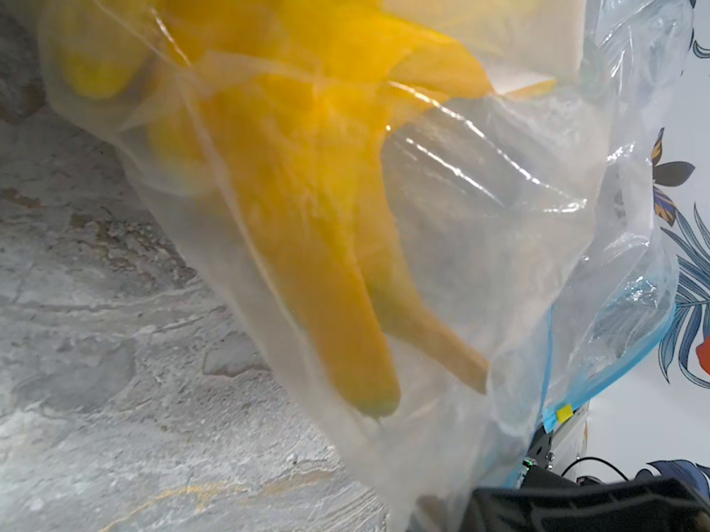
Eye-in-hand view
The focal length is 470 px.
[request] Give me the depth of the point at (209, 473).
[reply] Approximately 205 mm.
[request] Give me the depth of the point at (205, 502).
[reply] Approximately 206 mm.
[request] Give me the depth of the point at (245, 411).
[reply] Approximately 211 mm.
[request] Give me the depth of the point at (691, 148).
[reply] Approximately 583 mm.
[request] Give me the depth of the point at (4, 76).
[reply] Approximately 136 mm.
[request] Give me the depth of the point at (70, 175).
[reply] Approximately 150 mm.
